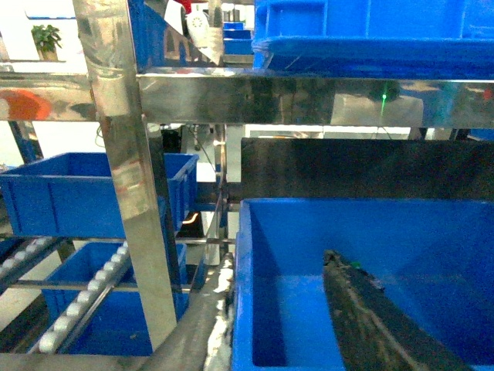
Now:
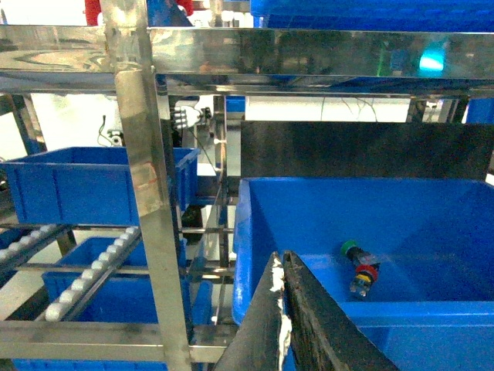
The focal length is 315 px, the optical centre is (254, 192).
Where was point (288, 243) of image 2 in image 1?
[292, 267]
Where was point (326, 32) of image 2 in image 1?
[335, 79]
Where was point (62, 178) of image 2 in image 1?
[59, 191]
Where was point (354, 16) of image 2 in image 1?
[366, 60]
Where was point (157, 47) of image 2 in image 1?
[147, 94]
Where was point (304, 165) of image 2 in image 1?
[307, 185]
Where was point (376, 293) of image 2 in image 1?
hidden
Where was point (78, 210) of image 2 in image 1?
[75, 223]
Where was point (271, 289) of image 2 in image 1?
on the gripper
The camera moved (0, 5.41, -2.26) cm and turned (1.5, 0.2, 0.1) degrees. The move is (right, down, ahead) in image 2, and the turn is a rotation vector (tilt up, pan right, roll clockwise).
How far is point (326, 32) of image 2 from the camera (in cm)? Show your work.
In image 1: (335, 79)
Lens distortion: small
Corrected for the turn = (335, 79) rotated by (-1.5, -0.2, -0.1) degrees = (333, 88)
Parallax in y = 88 - 32 = 56 px
Pixels from centre = 88 - 192 = -104 px
Depth = (focal length * move down - pixels from centre * move ahead) / parallax = (315 * 5.41 - (-104) * (-2.26)) / 56 = (1704.15 - 235.04) / 56 = 1469.11 / 56 = 26.2 cm
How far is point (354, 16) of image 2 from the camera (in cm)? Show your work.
In image 1: (366, 60)
Lens distortion: small
Corrected for the turn = (366, 60) rotated by (-1.5, -0.2, -0.1) degrees = (363, 70)
Parallax in y = 70 - 16 = 54 px
Pixels from centre = 70 - 192 = -122 px
Depth = (focal length * move down - pixels from centre * move ahead) / parallax = (315 * 5.41 - (-122) * (-2.26)) / 54 = (1704.15 - 275.72) / 54 = 1428.43 / 54 = 26.5 cm
